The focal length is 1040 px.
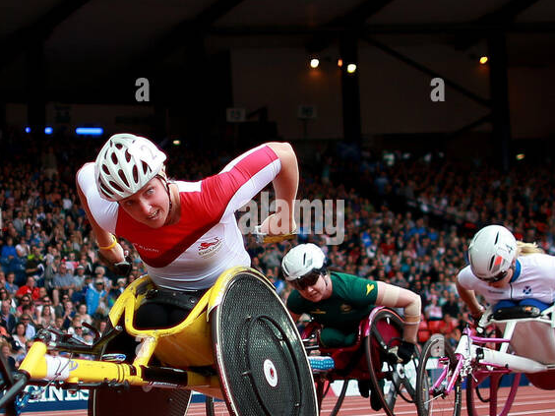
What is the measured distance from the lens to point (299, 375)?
17.0 ft

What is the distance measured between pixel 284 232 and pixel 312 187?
2232 centimetres

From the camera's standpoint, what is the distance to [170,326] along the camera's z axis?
480 centimetres

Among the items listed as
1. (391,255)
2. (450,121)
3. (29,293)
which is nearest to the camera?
(29,293)

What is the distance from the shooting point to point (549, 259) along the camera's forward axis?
26.1ft

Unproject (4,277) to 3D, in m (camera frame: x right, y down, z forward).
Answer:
(-4.43, 1.14, 16.85)

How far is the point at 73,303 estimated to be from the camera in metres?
17.0

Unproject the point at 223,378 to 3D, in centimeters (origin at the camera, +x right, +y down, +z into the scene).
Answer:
(-23, 74, 445)

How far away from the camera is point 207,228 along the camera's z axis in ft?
15.9

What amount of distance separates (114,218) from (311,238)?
18337mm

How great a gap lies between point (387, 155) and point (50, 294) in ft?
58.2

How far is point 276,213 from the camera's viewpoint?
191 inches

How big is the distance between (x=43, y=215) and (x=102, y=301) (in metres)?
4.59

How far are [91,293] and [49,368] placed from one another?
12833mm

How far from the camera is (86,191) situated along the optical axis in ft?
16.2

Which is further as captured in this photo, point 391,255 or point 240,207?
point 391,255

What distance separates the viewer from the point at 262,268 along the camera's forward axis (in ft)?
66.5

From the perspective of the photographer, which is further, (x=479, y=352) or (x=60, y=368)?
(x=479, y=352)

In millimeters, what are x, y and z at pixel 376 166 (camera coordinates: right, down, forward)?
(2886, -1195, 30295)

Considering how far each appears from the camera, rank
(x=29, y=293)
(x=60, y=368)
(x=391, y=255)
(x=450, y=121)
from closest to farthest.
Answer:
1. (x=60, y=368)
2. (x=29, y=293)
3. (x=391, y=255)
4. (x=450, y=121)

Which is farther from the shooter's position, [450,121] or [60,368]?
[450,121]

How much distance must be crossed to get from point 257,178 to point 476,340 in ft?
10.4

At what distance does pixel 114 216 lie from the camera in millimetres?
4844
